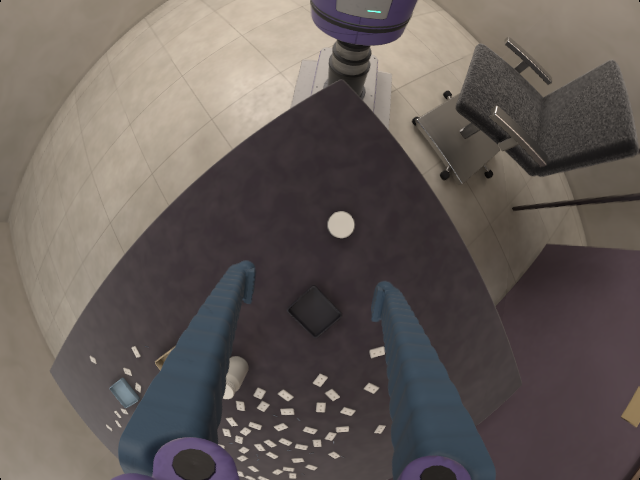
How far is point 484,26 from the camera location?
100.8cm

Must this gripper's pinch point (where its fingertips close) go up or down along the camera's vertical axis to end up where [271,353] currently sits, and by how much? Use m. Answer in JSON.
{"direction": "down", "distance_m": 0.192}

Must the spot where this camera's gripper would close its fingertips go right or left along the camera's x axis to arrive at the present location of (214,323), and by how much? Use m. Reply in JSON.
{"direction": "left", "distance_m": 0.048}

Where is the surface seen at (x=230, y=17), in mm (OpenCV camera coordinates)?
(-671, -1668, 1161)

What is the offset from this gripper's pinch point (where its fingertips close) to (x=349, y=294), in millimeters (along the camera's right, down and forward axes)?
(69, 50, 194)

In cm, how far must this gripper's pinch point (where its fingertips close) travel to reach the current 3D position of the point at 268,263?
21.5

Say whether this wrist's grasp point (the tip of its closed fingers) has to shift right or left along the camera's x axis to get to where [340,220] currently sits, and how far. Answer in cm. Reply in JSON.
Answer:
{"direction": "right", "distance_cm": 4.8}

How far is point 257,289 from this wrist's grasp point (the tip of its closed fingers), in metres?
0.232

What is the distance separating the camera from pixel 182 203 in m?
0.480

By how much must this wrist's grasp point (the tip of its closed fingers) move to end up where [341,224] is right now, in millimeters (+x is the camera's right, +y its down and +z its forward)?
(50, -94, 175)

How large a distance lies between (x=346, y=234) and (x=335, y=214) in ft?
0.148

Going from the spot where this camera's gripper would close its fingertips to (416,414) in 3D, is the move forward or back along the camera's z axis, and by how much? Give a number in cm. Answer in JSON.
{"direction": "back", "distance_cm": 23.3}

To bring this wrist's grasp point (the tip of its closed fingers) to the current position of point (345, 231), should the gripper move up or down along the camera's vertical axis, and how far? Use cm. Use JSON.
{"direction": "up", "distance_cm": 8.0}

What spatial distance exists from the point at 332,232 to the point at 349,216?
1.82 inches

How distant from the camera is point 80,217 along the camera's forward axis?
47.27 inches

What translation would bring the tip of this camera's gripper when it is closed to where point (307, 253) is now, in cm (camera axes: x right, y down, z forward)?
(-1.8, -3.6, 19.0)

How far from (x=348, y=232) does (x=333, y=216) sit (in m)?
0.043

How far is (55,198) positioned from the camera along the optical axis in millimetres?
1188

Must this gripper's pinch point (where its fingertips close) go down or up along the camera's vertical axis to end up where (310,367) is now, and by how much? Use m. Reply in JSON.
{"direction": "down", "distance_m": 0.227}

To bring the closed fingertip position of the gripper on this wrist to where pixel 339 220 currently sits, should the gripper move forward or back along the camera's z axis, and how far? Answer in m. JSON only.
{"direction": "forward", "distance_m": 0.175}
